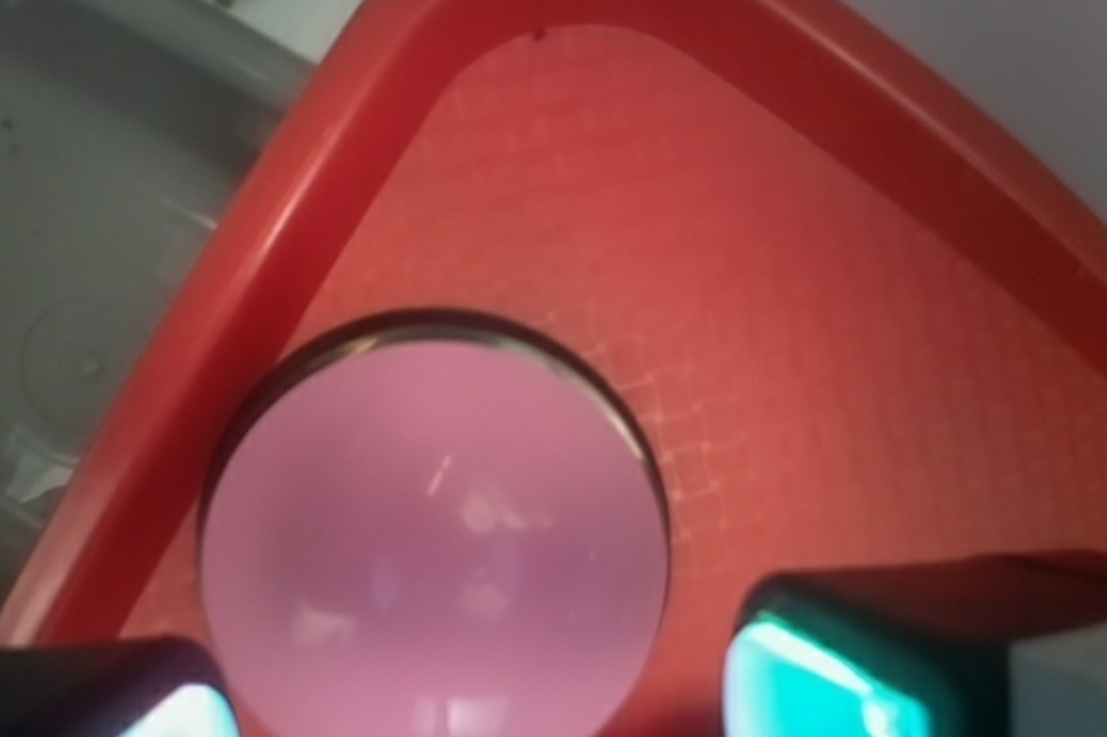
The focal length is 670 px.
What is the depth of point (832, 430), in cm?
13.2
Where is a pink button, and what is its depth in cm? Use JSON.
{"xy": [432, 595], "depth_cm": 9.7}
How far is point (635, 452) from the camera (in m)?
0.099
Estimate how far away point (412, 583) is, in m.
0.097
